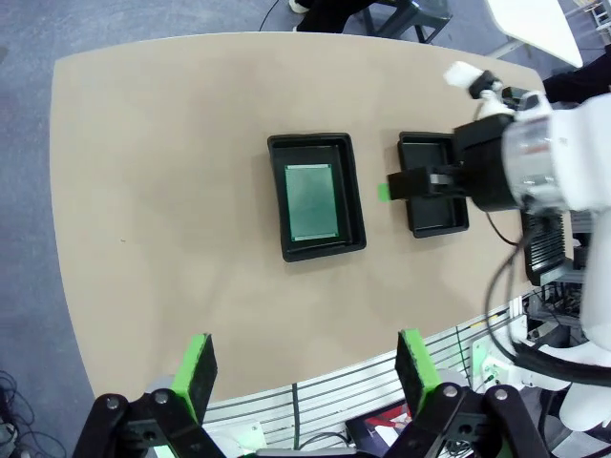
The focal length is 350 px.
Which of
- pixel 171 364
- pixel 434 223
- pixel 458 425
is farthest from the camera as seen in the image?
pixel 434 223

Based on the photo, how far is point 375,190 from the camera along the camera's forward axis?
58.5cm

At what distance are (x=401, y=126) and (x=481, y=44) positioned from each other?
202.9 centimetres

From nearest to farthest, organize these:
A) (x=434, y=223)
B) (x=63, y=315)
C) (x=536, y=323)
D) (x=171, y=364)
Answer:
(x=171, y=364) → (x=434, y=223) → (x=63, y=315) → (x=536, y=323)

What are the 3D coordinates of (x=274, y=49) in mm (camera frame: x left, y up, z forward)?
(54, 316, 531)

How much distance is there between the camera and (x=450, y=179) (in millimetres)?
315

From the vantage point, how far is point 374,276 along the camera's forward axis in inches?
22.94

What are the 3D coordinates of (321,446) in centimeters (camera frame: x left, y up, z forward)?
(-3.6, -49.6, 69.5)

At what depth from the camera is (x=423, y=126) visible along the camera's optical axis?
0.621 m

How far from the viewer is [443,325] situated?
0.631m

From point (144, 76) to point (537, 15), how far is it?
1.226 metres

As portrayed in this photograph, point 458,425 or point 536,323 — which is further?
point 536,323

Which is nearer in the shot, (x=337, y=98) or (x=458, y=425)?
(x=458, y=425)

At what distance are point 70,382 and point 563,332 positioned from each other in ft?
10.436

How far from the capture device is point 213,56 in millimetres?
499

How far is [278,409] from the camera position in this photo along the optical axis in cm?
66.2

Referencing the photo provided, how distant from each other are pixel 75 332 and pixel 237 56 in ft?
1.678

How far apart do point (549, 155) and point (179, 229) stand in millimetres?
467

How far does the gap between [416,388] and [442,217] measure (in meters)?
0.573

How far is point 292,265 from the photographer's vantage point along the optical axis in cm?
53.8

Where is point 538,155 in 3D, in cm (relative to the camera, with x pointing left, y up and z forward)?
(-19.1, 6.4, 23.2)

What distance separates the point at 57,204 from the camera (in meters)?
0.423

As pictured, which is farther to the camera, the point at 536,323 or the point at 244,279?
the point at 536,323
